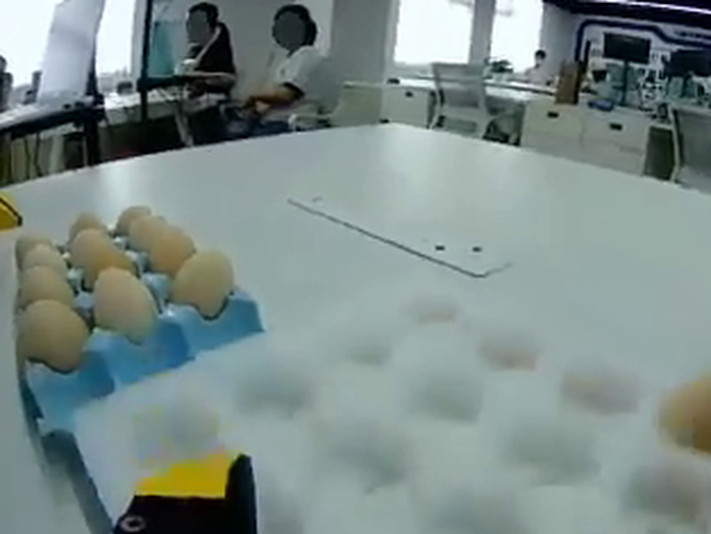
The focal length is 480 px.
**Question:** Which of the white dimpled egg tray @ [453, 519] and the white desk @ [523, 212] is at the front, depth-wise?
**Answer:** The white dimpled egg tray, by the look of it.

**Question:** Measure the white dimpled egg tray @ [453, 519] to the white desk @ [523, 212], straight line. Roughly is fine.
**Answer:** About 45cm apart.

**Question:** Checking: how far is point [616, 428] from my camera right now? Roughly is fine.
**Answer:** Maybe 16cm.

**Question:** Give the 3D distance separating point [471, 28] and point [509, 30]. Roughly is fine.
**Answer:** Best guess: 49cm.

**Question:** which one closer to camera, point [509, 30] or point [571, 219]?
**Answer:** Point [571, 219] is closer to the camera.

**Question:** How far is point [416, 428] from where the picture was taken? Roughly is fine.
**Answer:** Roughly 18cm.

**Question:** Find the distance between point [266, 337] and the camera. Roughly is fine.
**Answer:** 24cm from the camera.

